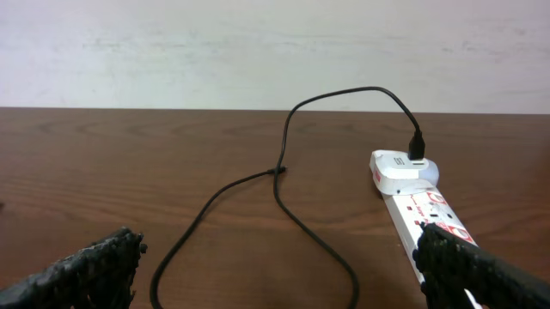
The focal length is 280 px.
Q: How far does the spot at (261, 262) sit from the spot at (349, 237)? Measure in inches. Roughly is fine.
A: 4 inches.
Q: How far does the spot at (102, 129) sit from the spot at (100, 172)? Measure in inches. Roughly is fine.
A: 7 inches.
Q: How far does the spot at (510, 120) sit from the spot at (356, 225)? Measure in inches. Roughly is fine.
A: 17 inches.
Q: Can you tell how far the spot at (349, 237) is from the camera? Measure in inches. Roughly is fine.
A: 12 inches.
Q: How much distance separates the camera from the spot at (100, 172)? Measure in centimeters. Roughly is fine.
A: 43 centimeters.
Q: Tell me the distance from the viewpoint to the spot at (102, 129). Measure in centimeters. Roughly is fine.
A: 56 centimeters.
